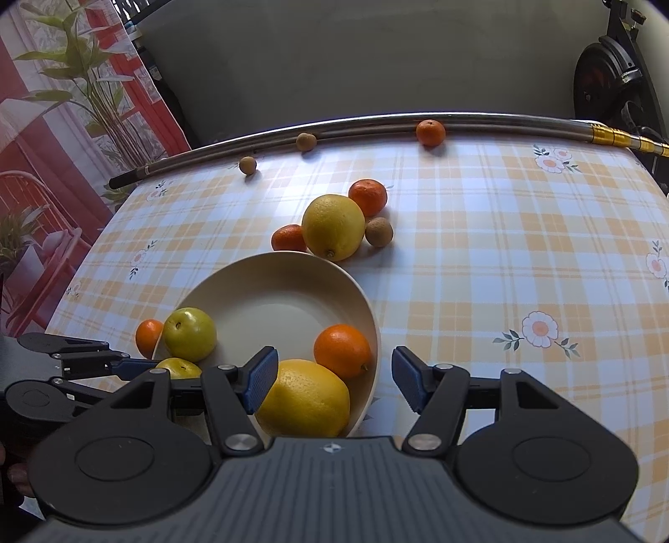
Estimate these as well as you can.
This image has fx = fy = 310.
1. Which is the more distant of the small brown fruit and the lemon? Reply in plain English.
For the small brown fruit versus the lemon, the deeper object is the small brown fruit.
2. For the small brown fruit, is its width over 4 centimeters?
no
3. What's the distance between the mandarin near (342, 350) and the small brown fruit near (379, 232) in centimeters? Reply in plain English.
As the crow flies, the mandarin to the small brown fruit is 11.6 centimeters.
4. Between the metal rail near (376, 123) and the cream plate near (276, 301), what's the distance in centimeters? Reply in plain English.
The vector from the metal rail to the cream plate has a length of 28.5 centimeters.
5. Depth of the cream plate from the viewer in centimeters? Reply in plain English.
Along the camera's viewing axis, the cream plate is 26.8 centimeters out.
